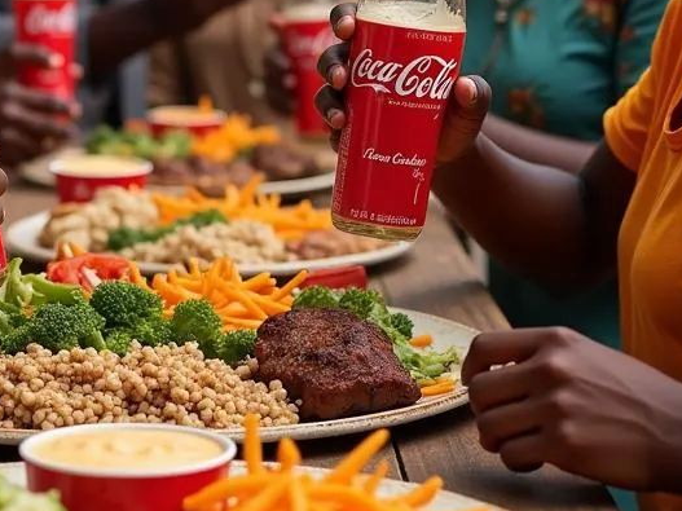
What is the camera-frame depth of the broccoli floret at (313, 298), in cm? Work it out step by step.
Edges: (292, 305), (340, 306)
Physical size parallel to the image plane ≈ 7.9 cm
Size in pixels = sqrt((340 - 292)^2 + (306 - 305)^2) = 48 px
Focal length ≈ 1680 px
Depth = focal length * physical size / size in pixels = 1680 * 7.9 / 48 = 276.5 cm
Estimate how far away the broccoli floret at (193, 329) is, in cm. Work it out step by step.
Edges: (205, 300), (206, 355)
Physical size parallel to the image plane ≈ 8.7 cm
Size in pixels = sqrt((206 - 205)^2 + (355 - 300)^2) = 55 px
Depth = focal length * physical size / size in pixels = 1680 * 8.7 / 55 = 265.7 cm
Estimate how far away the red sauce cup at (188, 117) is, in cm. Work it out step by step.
Edges: (147, 122), (227, 116)
Physical size parallel to the image plane ≈ 23.5 cm
Size in pixels = sqrt((227 - 147)^2 + (122 - 116)^2) = 80 px
Depth = focal length * physical size / size in pixels = 1680 * 23.5 / 80 = 493.5 cm
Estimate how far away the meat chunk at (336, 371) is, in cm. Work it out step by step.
Edges: (257, 373), (409, 373)
Physical size parallel to the image plane ≈ 21.7 cm
Size in pixels = 409 - 257 = 152 px
Depth = focal length * physical size / size in pixels = 1680 * 21.7 / 152 = 239.8 cm
